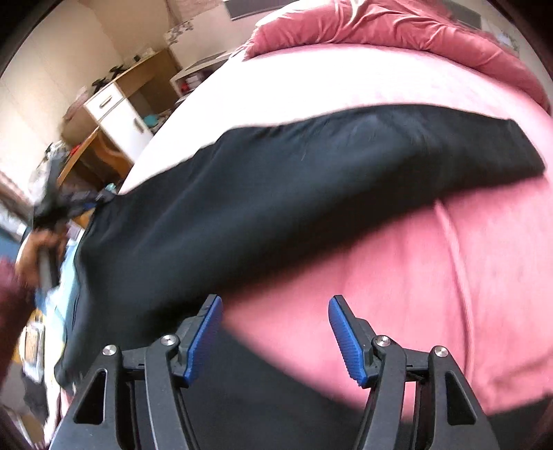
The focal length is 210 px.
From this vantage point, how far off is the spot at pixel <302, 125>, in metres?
0.219 metres
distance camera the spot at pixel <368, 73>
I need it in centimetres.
30.0 centimetres
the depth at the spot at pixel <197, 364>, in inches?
2.8 inches
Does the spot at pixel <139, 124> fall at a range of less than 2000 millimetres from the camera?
yes
